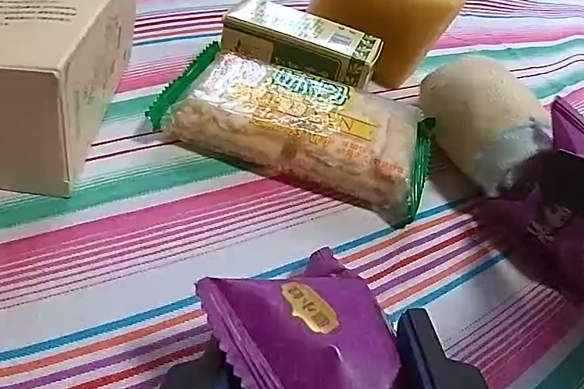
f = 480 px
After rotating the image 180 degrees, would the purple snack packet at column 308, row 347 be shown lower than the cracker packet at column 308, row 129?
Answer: no
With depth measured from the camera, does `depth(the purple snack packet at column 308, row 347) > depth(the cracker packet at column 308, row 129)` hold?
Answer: no
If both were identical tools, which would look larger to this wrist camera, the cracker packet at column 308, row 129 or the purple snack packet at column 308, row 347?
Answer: the purple snack packet
